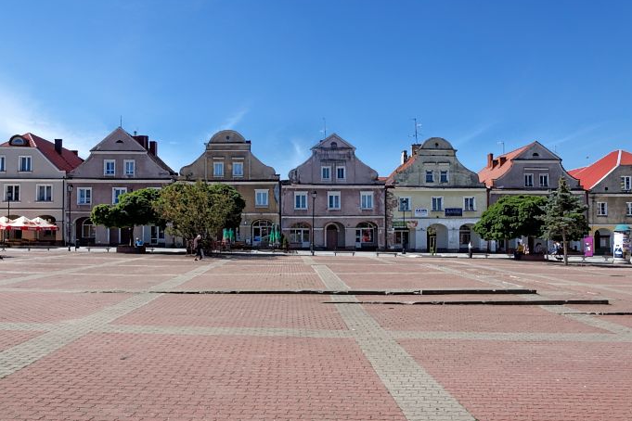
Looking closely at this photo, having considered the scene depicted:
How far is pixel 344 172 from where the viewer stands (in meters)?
50.0

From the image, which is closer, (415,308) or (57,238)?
(415,308)

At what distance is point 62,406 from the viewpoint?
509 centimetres

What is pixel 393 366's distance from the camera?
273 inches

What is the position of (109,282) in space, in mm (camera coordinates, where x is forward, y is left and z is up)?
(16488, 7384, -2580)

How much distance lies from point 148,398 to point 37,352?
3.03 m

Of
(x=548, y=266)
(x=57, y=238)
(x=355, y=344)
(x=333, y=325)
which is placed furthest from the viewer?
(x=57, y=238)

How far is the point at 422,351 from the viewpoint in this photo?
25.7 feet

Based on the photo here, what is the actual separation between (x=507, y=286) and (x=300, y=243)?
34.3 meters

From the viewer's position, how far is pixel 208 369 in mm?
6565

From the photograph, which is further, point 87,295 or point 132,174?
point 132,174

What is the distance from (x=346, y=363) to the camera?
7.04 meters

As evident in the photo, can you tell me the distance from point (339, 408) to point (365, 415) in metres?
0.34

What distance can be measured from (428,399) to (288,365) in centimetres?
221

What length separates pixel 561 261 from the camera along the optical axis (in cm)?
3613

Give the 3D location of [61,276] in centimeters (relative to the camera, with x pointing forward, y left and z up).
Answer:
(1802, 997, -260)

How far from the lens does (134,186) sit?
4898 centimetres

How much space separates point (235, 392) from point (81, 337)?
4.19 meters

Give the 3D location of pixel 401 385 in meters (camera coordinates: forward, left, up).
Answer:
(6.06, -1.12, -2.30)

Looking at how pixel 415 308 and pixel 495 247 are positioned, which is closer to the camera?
pixel 415 308

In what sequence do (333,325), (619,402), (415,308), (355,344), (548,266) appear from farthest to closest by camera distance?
(548,266), (415,308), (333,325), (355,344), (619,402)

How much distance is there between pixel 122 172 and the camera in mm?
49316

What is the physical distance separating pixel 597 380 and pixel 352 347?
366 cm
